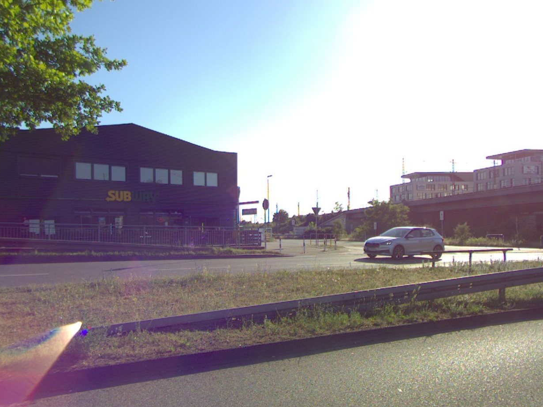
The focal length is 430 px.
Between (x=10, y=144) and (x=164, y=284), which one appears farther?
(x=10, y=144)

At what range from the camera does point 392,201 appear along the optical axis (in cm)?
7274

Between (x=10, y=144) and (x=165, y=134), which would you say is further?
(x=165, y=134)

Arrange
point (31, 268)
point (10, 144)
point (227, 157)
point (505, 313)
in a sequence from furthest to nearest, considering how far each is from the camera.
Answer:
point (227, 157)
point (10, 144)
point (31, 268)
point (505, 313)

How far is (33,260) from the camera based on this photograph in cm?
1367

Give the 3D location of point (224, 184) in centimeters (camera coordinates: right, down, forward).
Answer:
(-384, -146, 3440)

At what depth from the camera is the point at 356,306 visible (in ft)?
22.4

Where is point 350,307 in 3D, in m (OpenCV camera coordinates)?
(1.16, 1.50, 6.65)

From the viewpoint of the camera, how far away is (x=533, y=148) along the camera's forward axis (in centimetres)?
1814

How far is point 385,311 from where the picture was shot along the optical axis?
672 cm

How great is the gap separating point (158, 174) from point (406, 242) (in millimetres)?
17685

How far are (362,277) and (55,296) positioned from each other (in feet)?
23.4

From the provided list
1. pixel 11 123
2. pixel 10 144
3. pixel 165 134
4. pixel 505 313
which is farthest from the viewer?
pixel 165 134

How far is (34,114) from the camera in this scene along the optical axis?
7044 mm

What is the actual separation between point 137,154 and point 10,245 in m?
13.8

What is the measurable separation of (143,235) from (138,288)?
12.8m

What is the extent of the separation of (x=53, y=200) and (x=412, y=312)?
80.1ft

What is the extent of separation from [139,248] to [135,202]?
13.1 m

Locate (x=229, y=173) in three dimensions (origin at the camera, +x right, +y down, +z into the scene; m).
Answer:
(-3.42, -2.31, 34.79)

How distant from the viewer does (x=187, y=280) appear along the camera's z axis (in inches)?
364

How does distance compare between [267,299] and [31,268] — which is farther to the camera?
[31,268]

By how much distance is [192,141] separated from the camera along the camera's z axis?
32376mm

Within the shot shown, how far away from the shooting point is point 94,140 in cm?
2729
